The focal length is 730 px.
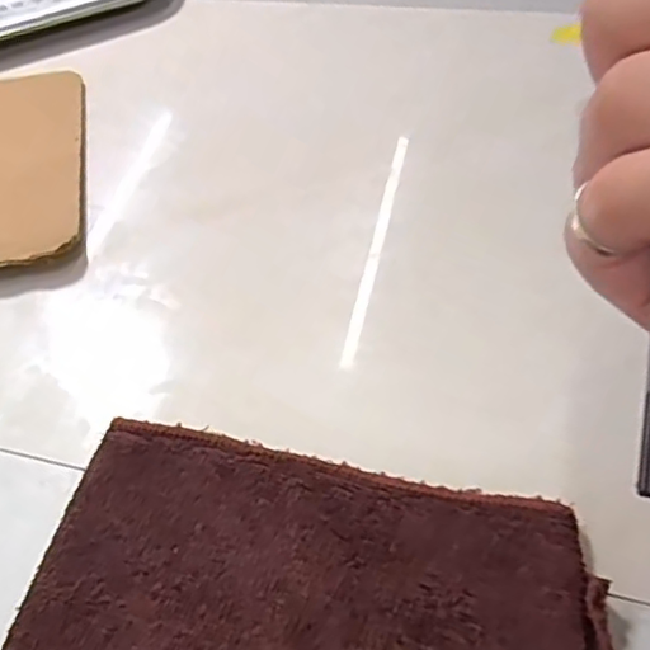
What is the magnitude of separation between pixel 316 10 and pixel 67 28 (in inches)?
7.05

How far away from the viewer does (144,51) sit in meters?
0.499

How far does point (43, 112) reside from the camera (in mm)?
447

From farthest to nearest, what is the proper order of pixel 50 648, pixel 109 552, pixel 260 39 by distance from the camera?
pixel 260 39 → pixel 109 552 → pixel 50 648

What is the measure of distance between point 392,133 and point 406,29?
111mm

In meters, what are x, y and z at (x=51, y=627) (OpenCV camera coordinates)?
(-0.094, 0.105, 0.238)

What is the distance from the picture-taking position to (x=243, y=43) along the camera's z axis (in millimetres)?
497

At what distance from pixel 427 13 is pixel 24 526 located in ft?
1.389

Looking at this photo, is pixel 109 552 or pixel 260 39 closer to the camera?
pixel 109 552

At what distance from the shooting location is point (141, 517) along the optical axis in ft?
0.875

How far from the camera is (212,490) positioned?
27.3 cm

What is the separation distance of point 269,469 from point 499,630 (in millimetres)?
95

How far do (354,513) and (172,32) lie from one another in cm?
39.4

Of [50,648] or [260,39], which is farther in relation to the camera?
[260,39]

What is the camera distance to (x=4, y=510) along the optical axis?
0.274 metres

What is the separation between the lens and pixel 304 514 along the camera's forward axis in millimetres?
264

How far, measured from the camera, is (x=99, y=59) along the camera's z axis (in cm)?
48.7

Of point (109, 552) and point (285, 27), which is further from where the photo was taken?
point (285, 27)

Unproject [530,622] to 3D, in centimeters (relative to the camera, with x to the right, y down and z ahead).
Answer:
(6.5, 9.7, 24.7)

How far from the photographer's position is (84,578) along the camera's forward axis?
25.0 centimetres

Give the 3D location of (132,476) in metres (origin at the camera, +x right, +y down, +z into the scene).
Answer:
(-0.075, 0.059, 0.275)

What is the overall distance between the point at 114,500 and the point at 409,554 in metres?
0.111

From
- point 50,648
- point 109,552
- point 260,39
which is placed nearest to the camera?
point 50,648
